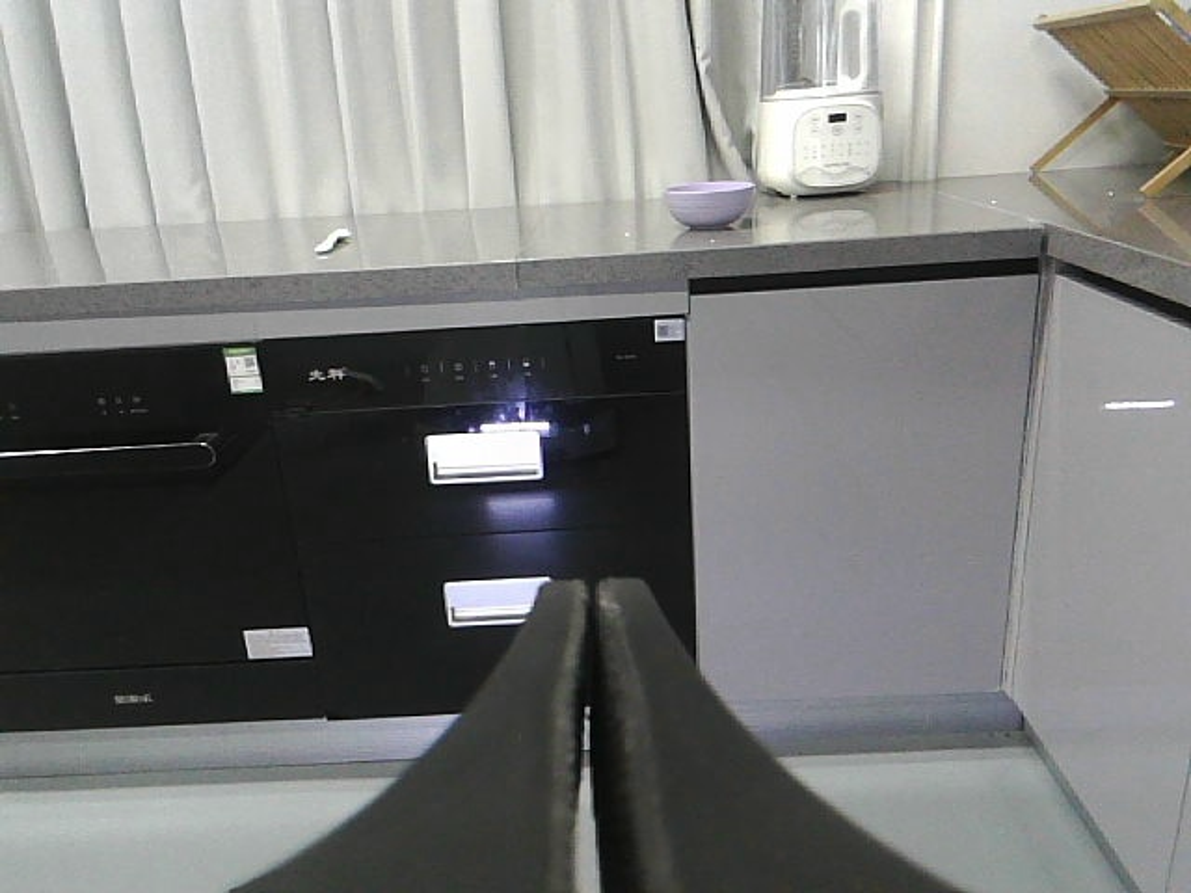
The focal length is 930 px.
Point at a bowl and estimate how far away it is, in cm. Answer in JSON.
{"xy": [713, 203], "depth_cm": 133.6}
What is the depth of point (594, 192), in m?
1.78
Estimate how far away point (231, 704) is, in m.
1.49
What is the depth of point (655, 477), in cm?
132.5
